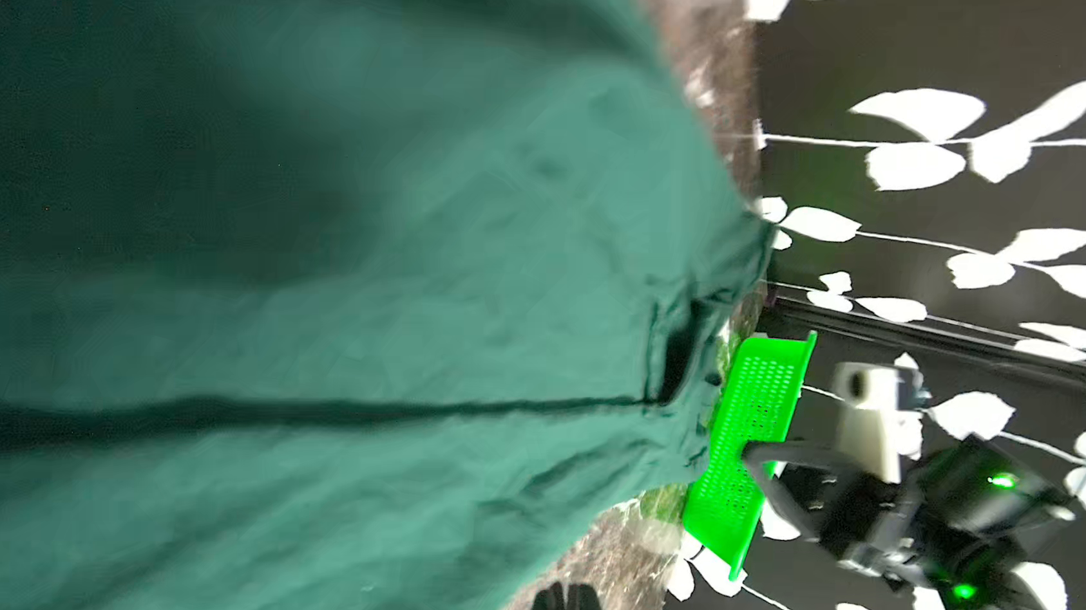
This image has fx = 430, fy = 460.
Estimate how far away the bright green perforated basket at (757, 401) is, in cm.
61.5
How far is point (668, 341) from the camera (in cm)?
32.9
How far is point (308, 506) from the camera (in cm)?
12.0
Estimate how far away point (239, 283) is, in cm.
9.5
